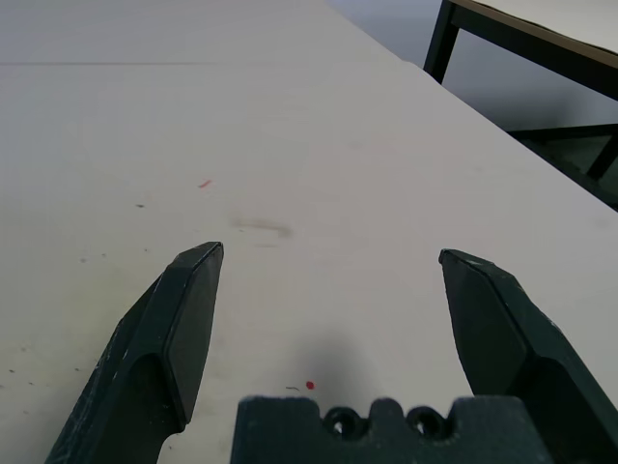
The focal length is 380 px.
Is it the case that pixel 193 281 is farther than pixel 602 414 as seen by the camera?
Yes

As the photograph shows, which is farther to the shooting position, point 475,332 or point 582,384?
point 475,332

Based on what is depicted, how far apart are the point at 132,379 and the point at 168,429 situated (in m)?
0.022

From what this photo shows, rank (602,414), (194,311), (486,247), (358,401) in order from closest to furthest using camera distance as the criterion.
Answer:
(602,414)
(194,311)
(358,401)
(486,247)

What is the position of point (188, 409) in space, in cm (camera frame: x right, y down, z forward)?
(-2.7, 4.1, 8.8)

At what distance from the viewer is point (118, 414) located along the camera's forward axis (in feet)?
0.218

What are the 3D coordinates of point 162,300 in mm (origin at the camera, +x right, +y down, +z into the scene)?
(-32, 16, 87)

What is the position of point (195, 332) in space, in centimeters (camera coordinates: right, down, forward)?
(-2.7, 2.5, 9.5)

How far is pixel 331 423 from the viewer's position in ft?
0.201

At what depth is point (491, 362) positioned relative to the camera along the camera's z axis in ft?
0.295

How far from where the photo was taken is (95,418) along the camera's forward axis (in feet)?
0.209

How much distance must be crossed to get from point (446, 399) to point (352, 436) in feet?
0.311

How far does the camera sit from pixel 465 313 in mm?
105

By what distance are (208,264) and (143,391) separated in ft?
0.128

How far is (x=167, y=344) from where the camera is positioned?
76 mm

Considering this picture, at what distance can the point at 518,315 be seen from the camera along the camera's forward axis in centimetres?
8.4

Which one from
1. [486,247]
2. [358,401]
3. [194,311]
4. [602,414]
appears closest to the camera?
[602,414]

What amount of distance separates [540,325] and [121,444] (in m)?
0.087

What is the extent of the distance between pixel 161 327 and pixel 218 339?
0.250ft

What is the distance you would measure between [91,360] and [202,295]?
0.075m

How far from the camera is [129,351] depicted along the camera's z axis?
74 mm

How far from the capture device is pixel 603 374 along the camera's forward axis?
0.150 meters

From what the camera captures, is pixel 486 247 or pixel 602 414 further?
pixel 486 247
